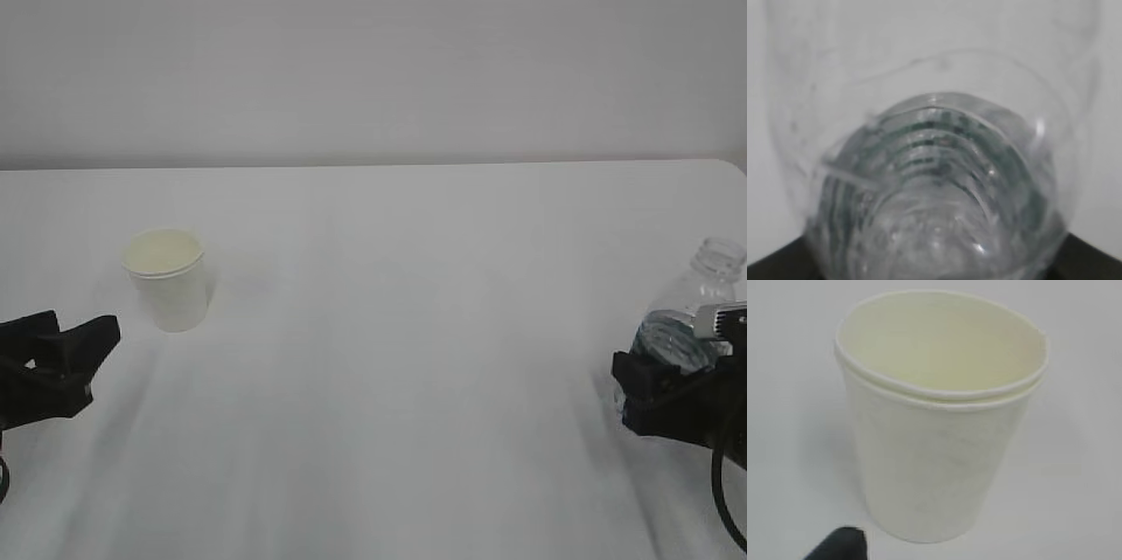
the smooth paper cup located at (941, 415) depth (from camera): 20.6 cm
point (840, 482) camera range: 27.6 cm
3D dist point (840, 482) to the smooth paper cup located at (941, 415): 8.7 cm
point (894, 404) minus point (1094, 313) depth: -20.6 cm
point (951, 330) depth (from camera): 25.5 cm
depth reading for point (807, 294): 39.2 cm
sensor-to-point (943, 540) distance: 25.7 cm
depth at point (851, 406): 23.1 cm
